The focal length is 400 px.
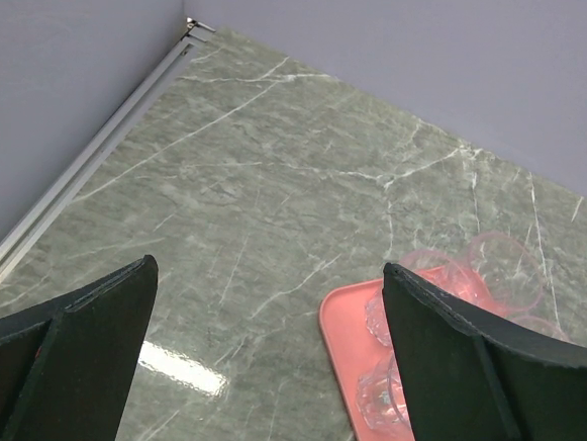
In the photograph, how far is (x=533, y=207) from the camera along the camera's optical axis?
0.587 metres

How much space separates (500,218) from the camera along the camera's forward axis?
0.558m

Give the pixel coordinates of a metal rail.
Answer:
(74,175)

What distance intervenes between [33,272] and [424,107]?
21.92 inches

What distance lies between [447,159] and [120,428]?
529mm

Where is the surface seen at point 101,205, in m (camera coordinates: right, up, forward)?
(-0.207, 0.016, 0.419)

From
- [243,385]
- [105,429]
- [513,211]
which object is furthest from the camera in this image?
[513,211]

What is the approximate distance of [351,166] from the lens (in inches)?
21.09

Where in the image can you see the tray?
(340, 326)

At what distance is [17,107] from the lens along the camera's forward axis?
0.361 meters

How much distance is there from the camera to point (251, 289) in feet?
1.368

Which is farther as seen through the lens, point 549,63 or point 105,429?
point 549,63

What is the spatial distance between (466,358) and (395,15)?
536 mm

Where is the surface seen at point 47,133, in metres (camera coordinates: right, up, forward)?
(-0.264, 0.094, 0.416)

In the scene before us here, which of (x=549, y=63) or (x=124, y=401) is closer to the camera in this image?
(x=124, y=401)

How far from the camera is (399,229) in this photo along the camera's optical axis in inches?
19.88

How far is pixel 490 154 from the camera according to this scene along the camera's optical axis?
0.621m

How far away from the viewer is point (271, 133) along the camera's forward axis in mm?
528

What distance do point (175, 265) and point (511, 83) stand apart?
0.495 m
